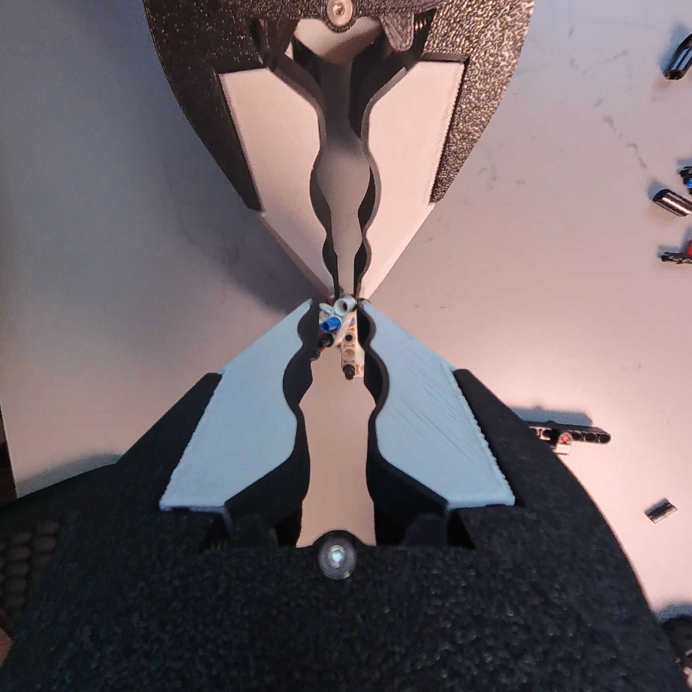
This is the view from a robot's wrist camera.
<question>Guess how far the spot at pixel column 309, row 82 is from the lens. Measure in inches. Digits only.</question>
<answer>3.8</answer>
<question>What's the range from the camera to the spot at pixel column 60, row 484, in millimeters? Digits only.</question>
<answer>228</answer>
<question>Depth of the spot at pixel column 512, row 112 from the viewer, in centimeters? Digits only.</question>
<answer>16.4</answer>
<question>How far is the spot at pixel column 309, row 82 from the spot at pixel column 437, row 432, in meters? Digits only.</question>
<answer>0.103</answer>
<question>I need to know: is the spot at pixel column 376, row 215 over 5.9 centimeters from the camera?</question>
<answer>Yes</answer>
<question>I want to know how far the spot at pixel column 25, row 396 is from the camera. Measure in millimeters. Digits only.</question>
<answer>216</answer>
